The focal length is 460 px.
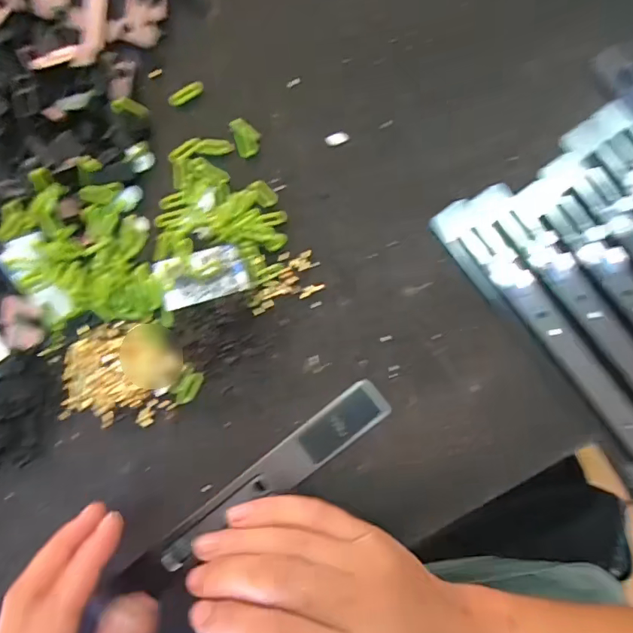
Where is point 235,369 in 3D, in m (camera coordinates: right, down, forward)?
(-0.051, 0.033, 0.289)

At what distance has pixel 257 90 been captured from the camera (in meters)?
0.313

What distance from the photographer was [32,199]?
292 millimetres

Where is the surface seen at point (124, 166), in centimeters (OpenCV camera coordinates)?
(-12.5, -9.7, 30.7)

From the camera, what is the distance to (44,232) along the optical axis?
292 millimetres

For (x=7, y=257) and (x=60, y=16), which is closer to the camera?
(x=7, y=257)

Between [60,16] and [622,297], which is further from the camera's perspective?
[60,16]

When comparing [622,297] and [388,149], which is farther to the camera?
[388,149]

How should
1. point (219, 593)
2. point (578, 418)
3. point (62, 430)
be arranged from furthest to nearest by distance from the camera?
point (62, 430), point (578, 418), point (219, 593)

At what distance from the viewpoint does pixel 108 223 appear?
0.298 meters

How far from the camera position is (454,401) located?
0.281m

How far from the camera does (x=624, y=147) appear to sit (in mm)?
281

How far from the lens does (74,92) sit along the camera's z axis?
0.304 metres

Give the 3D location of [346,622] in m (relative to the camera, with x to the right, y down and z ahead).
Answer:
(0.013, 0.130, 0.191)

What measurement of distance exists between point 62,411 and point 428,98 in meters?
0.306

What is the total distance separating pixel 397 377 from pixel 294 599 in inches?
5.48

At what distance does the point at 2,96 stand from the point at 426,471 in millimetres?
356

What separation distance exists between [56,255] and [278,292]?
0.139 meters

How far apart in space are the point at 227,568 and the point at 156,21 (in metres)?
0.339

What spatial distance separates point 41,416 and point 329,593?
21.0 cm

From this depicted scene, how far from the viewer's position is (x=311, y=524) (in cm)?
22.0

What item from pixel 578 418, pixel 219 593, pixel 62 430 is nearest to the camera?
pixel 219 593

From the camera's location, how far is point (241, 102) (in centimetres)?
31.3
